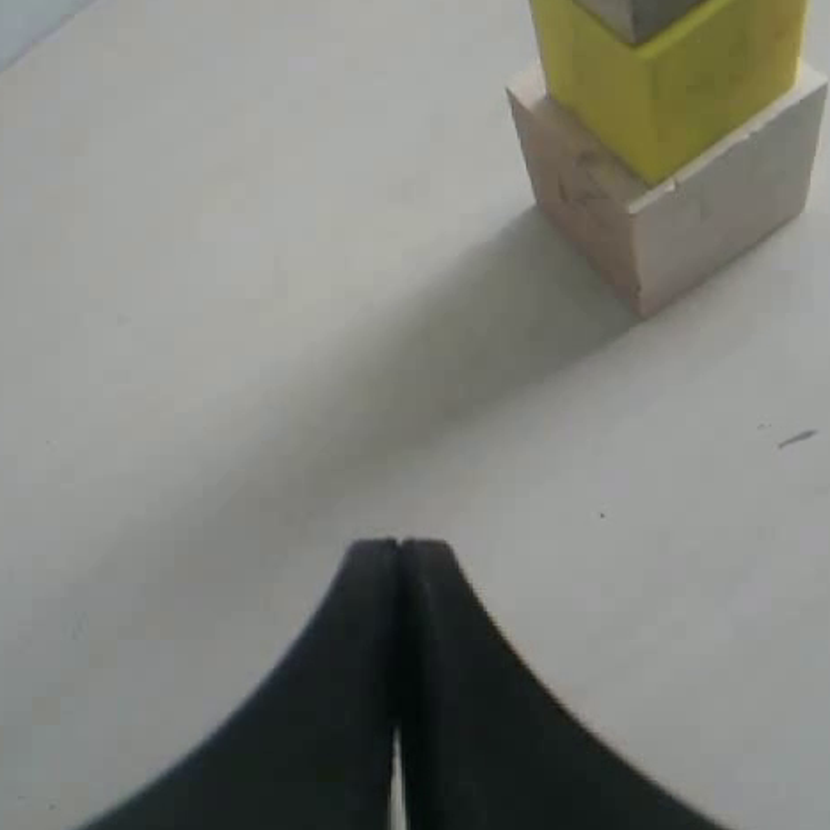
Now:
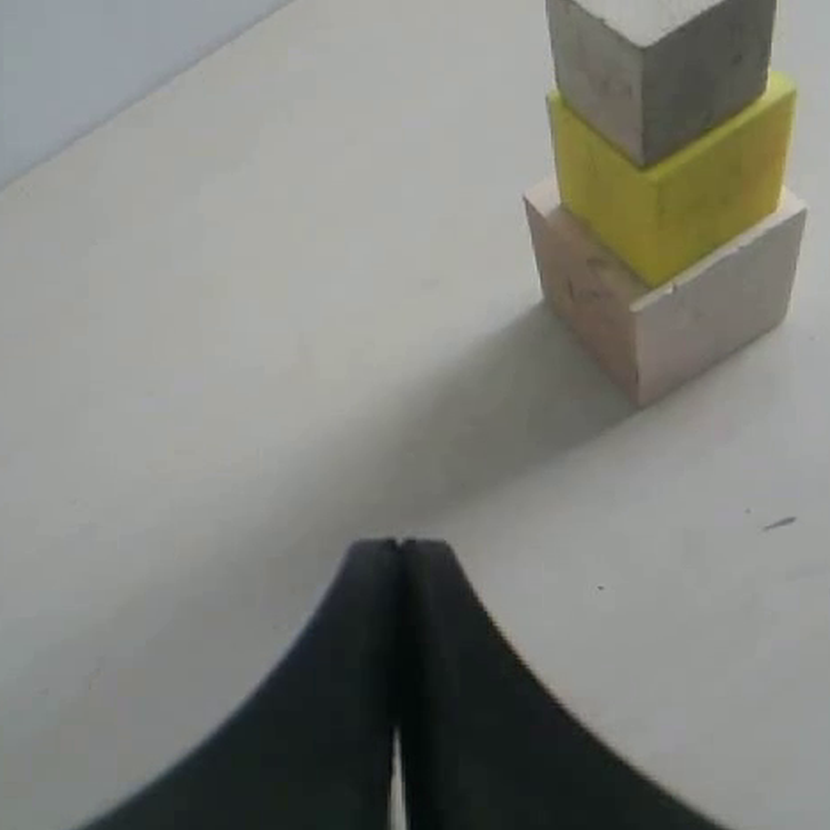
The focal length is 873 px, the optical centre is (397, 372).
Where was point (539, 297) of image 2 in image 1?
[530, 201]
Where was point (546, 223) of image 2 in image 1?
[532, 117]
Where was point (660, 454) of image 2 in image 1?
[665, 367]
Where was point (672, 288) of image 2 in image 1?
[674, 185]
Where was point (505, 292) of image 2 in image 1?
[495, 196]
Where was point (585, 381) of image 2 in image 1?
[583, 291]
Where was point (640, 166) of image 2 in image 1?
[632, 43]
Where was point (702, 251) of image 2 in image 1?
[708, 140]
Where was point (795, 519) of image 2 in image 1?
[814, 433]
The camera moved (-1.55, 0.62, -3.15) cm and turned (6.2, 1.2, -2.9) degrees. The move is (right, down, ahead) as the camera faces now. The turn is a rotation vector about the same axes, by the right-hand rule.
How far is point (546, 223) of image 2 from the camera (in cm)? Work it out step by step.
Match in image 1: (532, 117)
Lens distortion: small
Without the rotation = (532, 117) rotated by (-6.2, -1.2, 2.9) degrees = (520, 224)
Shift in x = 520 - 546 = -26 px
Pixels from centre = 520 - 397 = 123 px
Depth = (focal length · move right - pixels from centre · move ahead) / shift = (873 · (-1.55) - 123 · (-3.15)) / (-26) = (-1353.15 - (-387.45)) / (-26) = -965.7 / (-26) = 37.1 cm
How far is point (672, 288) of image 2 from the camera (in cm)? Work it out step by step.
Match in image 1: (674, 185)
Lens distortion: small
Without the rotation = (674, 185) rotated by (-6.2, -1.2, 2.9) degrees = (656, 296)
Shift in x = 656 - 672 = -16 px
Pixels from centre = 656 - 397 = 259 px
Depth = (focal length · move right - pixels from centre · move ahead) / shift = (873 · (-1.55) - 259 · (-3.15)) / (-16) = (-1353.15 - (-815.85)) / (-16) = -537.3 / (-16) = 33.6 cm
